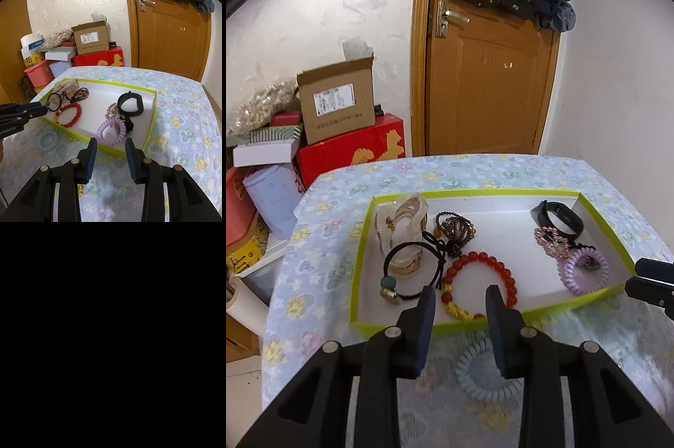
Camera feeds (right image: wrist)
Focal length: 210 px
> Can you tell if the teal bead at <388, 282> is more than 400 millimetres away from the camera? Yes or no?
No
> Can you tell if the surface at <318, 185> is more than 200 millimetres away from the camera? Yes or no?
Yes
> Can you tell if the surface at <417, 211> is more than 90 millimetres away from the camera? Yes or no?
Yes
> Can you tell if the brown door at <486, 79> is more than 630 millimetres away from the camera? Yes or no?
Yes
